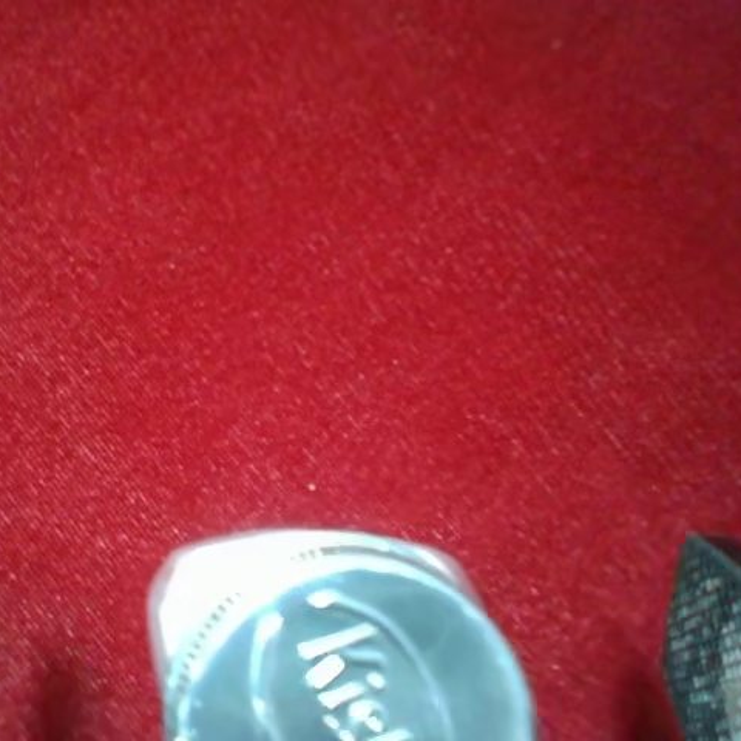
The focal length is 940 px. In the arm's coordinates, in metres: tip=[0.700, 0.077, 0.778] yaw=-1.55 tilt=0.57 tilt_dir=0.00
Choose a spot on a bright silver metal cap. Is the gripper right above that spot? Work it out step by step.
Bright silver metal cap: pixel (368, 680)
Where the gripper would land: (313, 607)
Offset right in the image ~ 0.002 m
Offset up in the image ~ -0.003 m
Image right, in the arm's axes = (cos(yaw), sin(yaw)) = (cos(-1.55), sin(-1.55)) = (0.021, -1.000)
Image up, in the arm's axes = (-sin(yaw), cos(yaw)) = (1.000, 0.021)
Move = offset right * image right + offset up * image up = 0.002 * (0.021, -1.000) + (-0.003) * (1.000, 0.021) = (-0.003, -0.002) m
Goal = tip + move = (0.700, 0.077) + (-0.003, -0.002) = (0.697, 0.075) m
Distance to move = sqrt((-0.003)**2 + (-0.002)**2) = 0.004 m
Lined up (within 0.02 m)? 0.004 < 0.02, so yes
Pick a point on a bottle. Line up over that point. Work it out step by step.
Bottle: pixel (329, 639)
Where the gripper would land: (313, 607)
Offset right in the image ~ -0.002 m
Offset up in the image ~ 0.000 m
Image right, in the arm's axes = (cos(yaw), sin(yaw)) = (cos(-1.55), sin(-1.55)) = (0.021, -1.000)
Image up, in the arm's axes = (-sin(yaw), cos(yaw)) = (1.000, 0.021)
Move = offset right * image right + offset up * image up = -0.002 * (0.021, -1.000) + 0.000 * (1.000, 0.021) = (0.000, 0.002) m
Goal = tip + move = (0.700, 0.077) + (0.000, 0.002) = (0.700, 0.079) m
Distance to move = sqrt(0.000**2 + 0.002**2) = 0.002 m
Lined up before moving (within 0.02 m)? 0.002 < 0.02, so yes
